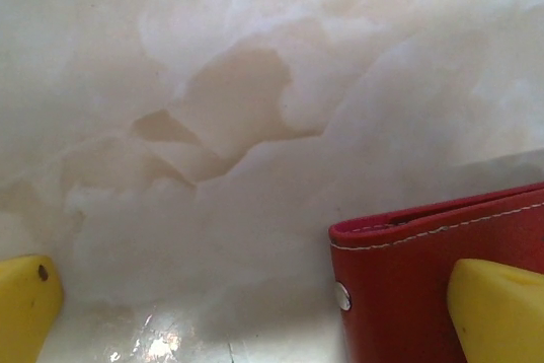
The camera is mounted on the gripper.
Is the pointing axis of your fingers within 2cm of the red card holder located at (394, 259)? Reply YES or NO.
NO.

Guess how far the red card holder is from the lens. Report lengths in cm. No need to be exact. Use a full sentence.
The red card holder sits 9cm from the camera.

